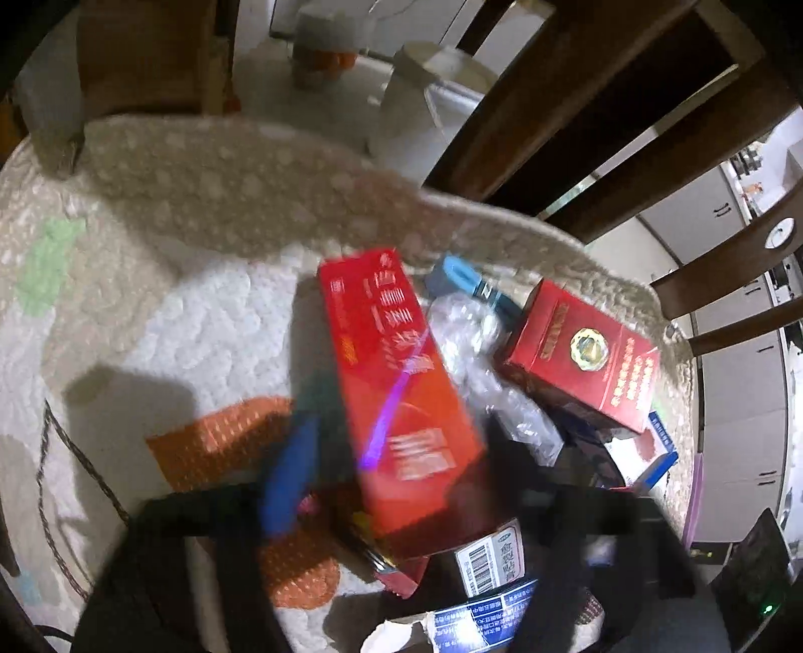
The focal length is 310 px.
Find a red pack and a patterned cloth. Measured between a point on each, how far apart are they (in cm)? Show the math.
Red pack: pixel (416, 447), depth ~ 9.5 cm
Patterned cloth: pixel (160, 300), depth ~ 13.0 cm
Difference in the image plane ~ 14.6 cm
Depth difference = 13.0 - 9.5 = 3.5 cm
Total distance = sqrt(difference in the image plane**2 + depth difference**2) = sqrt(14.6**2 + 3.5**2) = 15.0 cm
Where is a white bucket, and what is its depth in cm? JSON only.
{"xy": [436, 87], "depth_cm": 46.7}
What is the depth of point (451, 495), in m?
0.086
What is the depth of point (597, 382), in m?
0.130
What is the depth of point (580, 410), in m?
0.133
